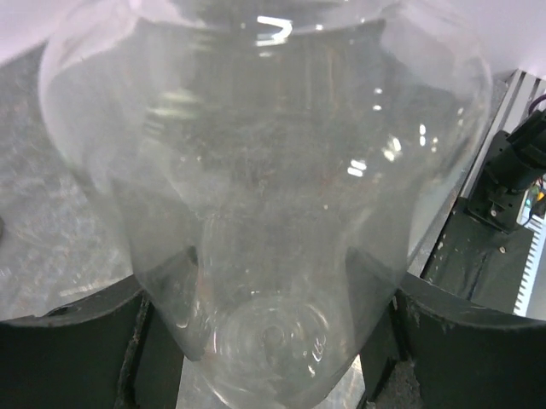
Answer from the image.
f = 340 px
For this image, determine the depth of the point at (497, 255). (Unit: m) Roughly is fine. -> 0.45m
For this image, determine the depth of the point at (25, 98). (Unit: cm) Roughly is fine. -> 50cm
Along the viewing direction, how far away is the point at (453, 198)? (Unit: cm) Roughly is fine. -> 50cm
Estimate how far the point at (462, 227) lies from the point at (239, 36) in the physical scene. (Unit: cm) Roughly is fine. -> 40cm
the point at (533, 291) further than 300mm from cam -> yes
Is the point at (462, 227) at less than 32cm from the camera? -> no
